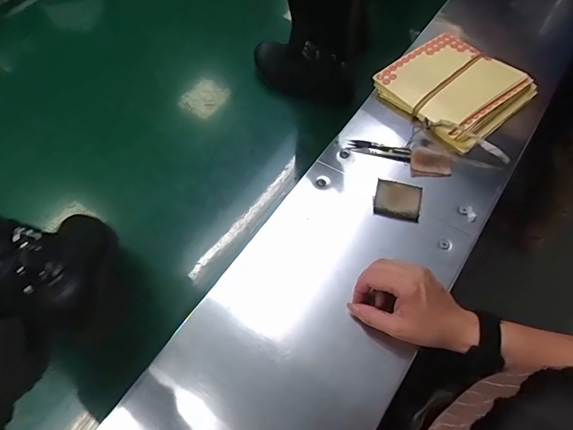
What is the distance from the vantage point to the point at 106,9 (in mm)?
1152

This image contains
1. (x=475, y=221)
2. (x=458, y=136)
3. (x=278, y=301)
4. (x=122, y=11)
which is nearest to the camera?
(x=475, y=221)

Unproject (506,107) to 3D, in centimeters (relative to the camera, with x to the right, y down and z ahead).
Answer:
(34.0, -16.6, 61.9)

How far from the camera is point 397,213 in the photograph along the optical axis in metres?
0.534

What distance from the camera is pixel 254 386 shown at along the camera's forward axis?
5.130 ft

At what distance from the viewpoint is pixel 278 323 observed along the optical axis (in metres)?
1.446

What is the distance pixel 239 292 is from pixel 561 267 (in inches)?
47.01

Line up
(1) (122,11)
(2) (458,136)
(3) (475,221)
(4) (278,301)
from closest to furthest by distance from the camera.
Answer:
(3) (475,221) < (2) (458,136) < (1) (122,11) < (4) (278,301)

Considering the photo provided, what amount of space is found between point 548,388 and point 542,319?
161.9 centimetres

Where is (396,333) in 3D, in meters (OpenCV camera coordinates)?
(0.117, 0.127, 0.429)

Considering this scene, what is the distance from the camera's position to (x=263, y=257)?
4.413ft

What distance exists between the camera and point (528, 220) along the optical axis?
139.4 centimetres

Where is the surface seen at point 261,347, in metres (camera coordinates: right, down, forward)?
(-0.092, 0.501, 1.507)

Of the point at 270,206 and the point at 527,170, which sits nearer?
the point at 270,206

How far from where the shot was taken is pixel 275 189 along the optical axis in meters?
0.604

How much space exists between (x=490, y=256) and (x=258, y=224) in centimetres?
128.1

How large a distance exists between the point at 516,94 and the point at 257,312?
1.096m

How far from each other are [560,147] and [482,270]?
0.622m

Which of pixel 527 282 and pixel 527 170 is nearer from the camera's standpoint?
pixel 527 170

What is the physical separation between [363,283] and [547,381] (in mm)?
202

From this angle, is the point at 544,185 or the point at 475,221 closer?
the point at 475,221

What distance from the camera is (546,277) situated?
1530 millimetres

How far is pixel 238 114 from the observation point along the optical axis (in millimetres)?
696
